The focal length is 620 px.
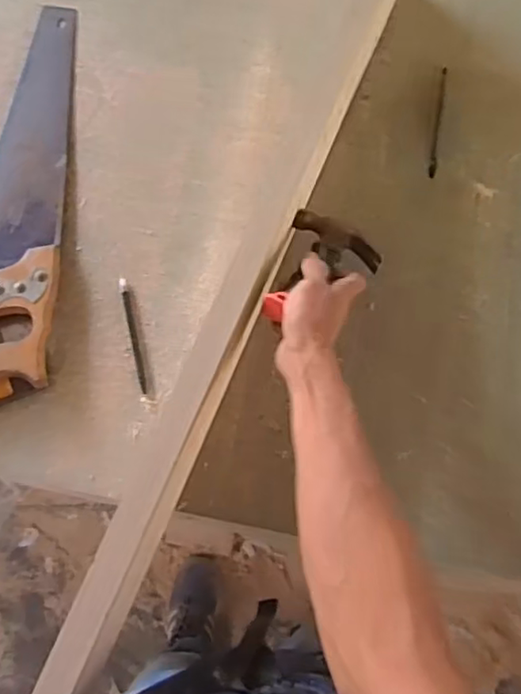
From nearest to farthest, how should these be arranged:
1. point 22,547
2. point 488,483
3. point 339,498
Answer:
point 339,498
point 488,483
point 22,547

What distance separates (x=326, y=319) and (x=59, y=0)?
1.974ft

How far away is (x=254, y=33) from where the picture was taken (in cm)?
79.4

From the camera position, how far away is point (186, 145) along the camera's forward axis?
0.758 metres

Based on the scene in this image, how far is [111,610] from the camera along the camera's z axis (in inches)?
20.24

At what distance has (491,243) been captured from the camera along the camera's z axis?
0.728 meters

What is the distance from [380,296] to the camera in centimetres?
71.0

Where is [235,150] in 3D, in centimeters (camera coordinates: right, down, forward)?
(-3.2, -24.0, 75.3)

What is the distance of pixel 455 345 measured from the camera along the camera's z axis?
0.702 metres

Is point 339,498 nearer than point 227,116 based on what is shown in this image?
Yes

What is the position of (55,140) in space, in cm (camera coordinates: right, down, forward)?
(-25.0, -25.1, 73.2)

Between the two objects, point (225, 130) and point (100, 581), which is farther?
point (225, 130)

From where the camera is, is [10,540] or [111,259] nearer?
[111,259]

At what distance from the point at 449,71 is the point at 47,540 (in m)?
1.215

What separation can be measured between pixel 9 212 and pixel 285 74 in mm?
377

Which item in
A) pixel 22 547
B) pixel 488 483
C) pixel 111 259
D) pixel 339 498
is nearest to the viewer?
pixel 339 498

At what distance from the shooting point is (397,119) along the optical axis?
0.771 m

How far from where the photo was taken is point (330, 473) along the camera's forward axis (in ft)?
1.595

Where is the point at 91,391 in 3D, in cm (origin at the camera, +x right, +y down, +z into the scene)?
(-18.8, 4.9, 67.2)

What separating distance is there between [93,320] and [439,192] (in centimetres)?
43.3

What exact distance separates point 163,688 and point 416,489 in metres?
0.318

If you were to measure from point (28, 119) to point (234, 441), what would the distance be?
0.462 m

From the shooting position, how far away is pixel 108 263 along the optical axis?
0.711 meters
